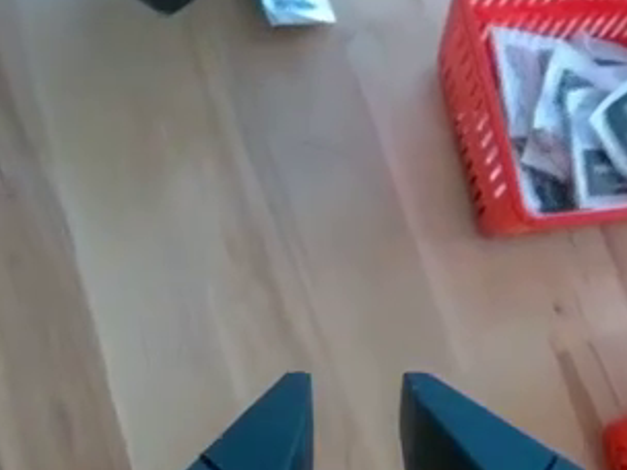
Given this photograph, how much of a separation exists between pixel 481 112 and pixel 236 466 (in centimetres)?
22.1

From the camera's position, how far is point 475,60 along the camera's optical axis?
259 millimetres

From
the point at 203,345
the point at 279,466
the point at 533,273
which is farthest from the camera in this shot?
the point at 533,273

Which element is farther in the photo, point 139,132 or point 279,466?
point 139,132

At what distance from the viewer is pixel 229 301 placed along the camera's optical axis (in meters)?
0.26

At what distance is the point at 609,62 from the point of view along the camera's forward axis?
1.057ft

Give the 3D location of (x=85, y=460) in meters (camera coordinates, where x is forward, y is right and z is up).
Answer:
(0.234, -0.082, -0.082)

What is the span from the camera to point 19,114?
269 millimetres

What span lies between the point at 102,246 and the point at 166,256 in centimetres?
2.5

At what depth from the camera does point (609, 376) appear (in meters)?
0.29

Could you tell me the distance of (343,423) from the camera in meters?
0.26

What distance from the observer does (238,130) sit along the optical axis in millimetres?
286

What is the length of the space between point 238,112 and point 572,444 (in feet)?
0.65

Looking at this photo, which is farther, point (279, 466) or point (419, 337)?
point (419, 337)

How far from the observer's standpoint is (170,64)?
11.40 inches

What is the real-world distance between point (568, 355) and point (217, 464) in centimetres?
24.7

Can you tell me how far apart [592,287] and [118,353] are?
20.5 cm

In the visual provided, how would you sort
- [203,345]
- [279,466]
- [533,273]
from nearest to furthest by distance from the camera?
1. [279,466]
2. [203,345]
3. [533,273]

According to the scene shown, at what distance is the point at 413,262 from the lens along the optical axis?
0.28 metres

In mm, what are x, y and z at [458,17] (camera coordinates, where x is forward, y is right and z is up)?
(271, 57, 85)

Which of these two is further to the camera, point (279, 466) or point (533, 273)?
point (533, 273)

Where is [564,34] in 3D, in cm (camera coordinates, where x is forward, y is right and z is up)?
(32.3, 11.7, 9.4)

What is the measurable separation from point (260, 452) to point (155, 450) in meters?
0.18
